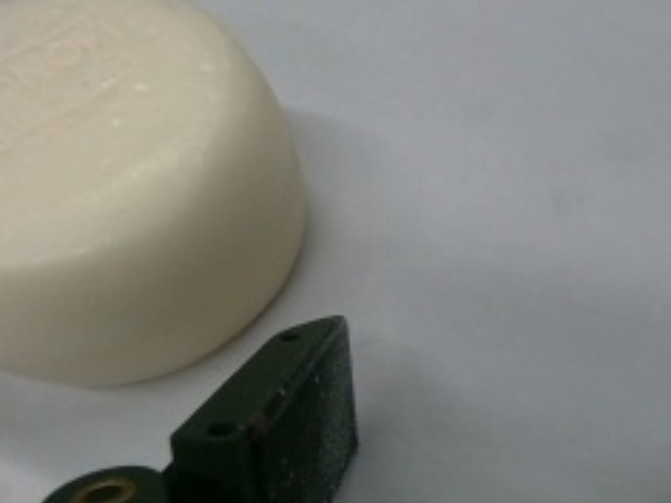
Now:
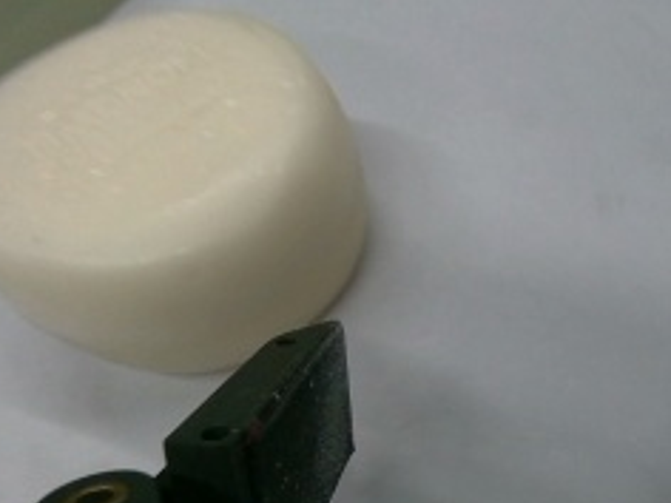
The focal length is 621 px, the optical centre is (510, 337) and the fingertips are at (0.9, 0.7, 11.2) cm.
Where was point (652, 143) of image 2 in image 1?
[614, 140]
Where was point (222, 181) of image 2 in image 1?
[132, 173]
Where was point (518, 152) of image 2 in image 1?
[472, 146]
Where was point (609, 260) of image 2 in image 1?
[572, 260]
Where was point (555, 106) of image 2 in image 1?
[511, 100]
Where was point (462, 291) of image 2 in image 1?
[412, 293]
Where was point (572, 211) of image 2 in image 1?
[531, 209]
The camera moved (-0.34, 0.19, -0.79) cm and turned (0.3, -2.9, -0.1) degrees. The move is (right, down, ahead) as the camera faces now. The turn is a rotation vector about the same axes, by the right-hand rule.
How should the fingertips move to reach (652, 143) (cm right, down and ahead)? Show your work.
Same point in image 1: (614, 140)
Lens distortion: small
Corrected for the turn = (614, 140) rotated by (-0.3, 2.9, 0.1) degrees = (647, 142)
Shift in x = 647 − 652 = -5 px, too small to triangulate
Depth by eye ≈ 14.3 cm
Right of the camera = (x − centre x) × depth ÷ focal length = (652 − 510) × 14.3 ÷ 621 = 3.3 cm
Down from the camera = (y − centre y) × depth ÷ focal length = (143 − 337) × 14.3 ÷ 621 = -4.5 cm
From the fingertips = (right, down, depth) − fingertips = (3.3, -4.5, 14.3) − (0.9, 0.7, 11.2) = (2.4, -5.2, 3.1) cm
Would closing now pinch that exact spot? no
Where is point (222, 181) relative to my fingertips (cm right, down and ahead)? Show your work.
Same point in image 1: (132, 173)
Lens distortion: small
Corrected for the turn = (132, 173) rotated by (-0.3, 2.9, 0.1) degrees = (175, 181)
Shift in x = 175 − 222 = -47 px
Pixels from centre = 175 − 510 = -335 px
Depth = (focal length × move right − pixels from centre × move ahead) ÷ shift = (621 × (-0.34) − (-335) × (-0.79)) ÷ (-47) = (-211.14 − 264.65) ÷ (-47) = -475.79 ÷ (-47) = 10.1 cm
Right of the camera = (x − centre x) × depth ÷ focal length = (222 − 510) × 10.1 ÷ 621 = -4.7 cm
Down from the camera = (y − centre y) × depth ÷ focal length = (181 − 337) × 10.1 ÷ 621 = -2.5 cm
From the fingertips = (right, down, depth) − fingertips = (-4.7, -2.5, 10.1) − (0.9, 0.7, 11.2) = (-5.6, -3.2, -1.1) cm
Would closing now pinch that exact spot? no
